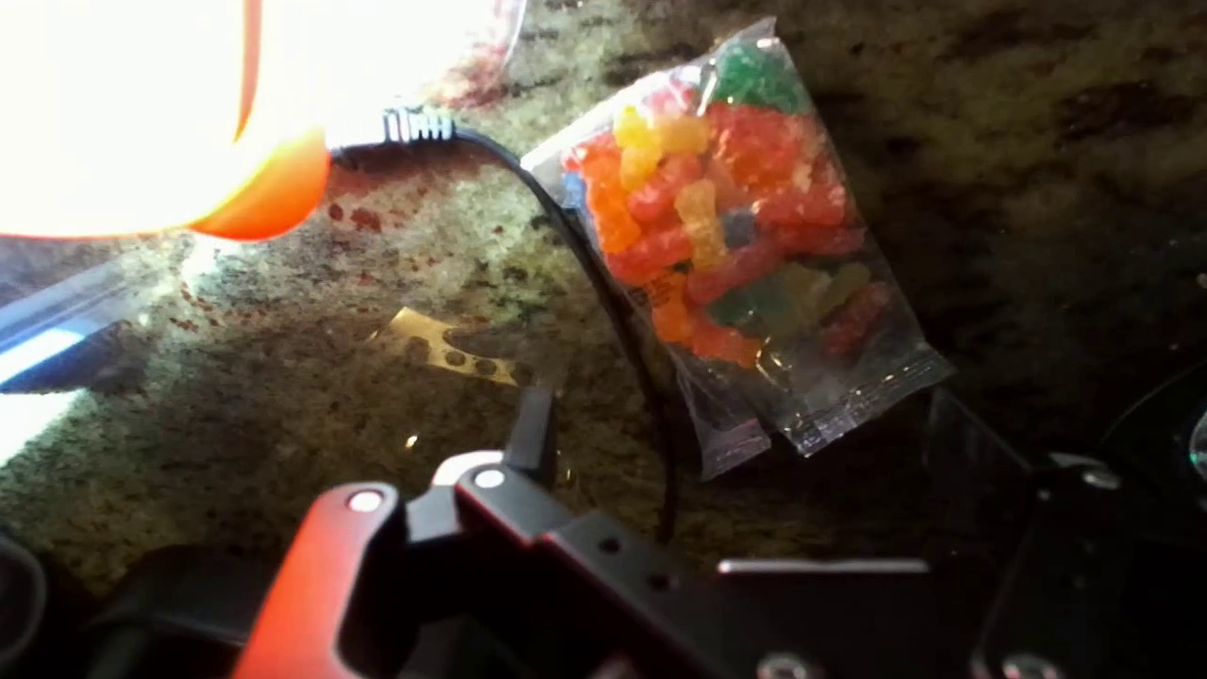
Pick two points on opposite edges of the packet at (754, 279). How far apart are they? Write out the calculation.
Actual size ≈ 13.7 cm
Opposite edges: (641, 80), (843, 434)
Size in the image = √((843 − 641)² + (434 − 80)²) = 408 px
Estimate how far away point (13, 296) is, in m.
0.28
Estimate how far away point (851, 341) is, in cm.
24.0
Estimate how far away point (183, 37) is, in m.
0.14
